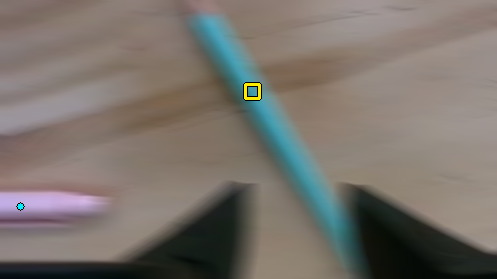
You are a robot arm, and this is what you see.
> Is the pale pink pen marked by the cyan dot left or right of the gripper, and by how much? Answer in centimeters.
Roughly 9.6 cm left.
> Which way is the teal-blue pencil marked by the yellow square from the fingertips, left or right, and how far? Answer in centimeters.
1.7 cm left to line up with the teal-blue pencil marked by the yellow square.
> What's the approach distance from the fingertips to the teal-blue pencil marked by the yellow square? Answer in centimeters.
The teal-blue pencil marked by the yellow square: 0.8 cm.
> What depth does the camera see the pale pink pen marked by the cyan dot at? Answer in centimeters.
Estimated at 10.9 cm.
